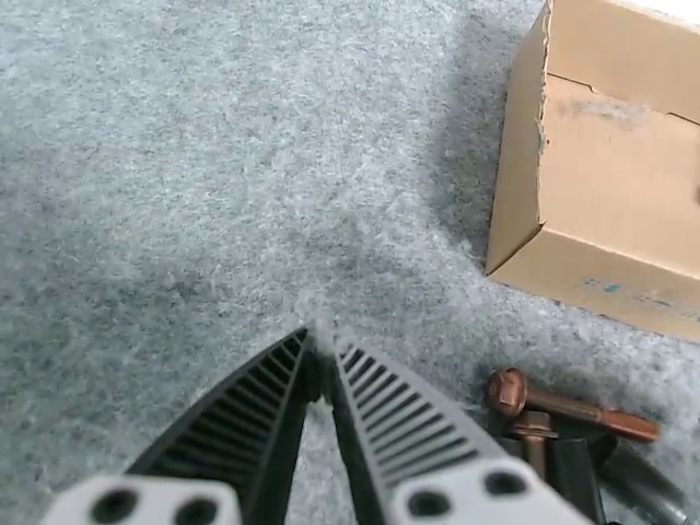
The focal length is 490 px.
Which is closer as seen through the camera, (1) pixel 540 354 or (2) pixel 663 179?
(1) pixel 540 354

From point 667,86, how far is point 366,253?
208mm

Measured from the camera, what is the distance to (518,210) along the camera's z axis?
0.690ft

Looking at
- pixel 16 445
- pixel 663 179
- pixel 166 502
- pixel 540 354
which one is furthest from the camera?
pixel 663 179

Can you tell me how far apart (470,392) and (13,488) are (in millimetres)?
169

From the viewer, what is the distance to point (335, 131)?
9.93 inches

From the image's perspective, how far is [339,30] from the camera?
0.937 feet

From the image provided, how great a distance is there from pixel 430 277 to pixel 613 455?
3.86 inches

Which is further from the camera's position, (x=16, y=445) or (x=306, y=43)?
(x=306, y=43)

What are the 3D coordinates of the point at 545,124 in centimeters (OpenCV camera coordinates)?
(11.0, -7.7, 27.7)

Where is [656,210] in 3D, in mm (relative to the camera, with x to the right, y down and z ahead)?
(162, -27, 262)

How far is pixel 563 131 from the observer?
10.86 inches

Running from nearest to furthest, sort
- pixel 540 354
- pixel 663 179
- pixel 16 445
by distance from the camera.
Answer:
pixel 16 445 → pixel 540 354 → pixel 663 179

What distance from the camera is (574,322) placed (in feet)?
0.744

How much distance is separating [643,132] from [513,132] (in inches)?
3.75

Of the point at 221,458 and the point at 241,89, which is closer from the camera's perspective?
the point at 221,458

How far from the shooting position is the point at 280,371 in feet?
0.375

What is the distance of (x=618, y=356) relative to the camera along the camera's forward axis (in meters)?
0.222

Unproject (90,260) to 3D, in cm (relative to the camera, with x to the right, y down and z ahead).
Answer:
(-10.6, 0.0, 20.2)

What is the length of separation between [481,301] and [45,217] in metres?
0.191

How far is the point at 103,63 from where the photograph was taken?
0.248 metres

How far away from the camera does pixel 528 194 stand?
0.203 meters

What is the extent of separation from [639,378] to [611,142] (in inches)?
5.29
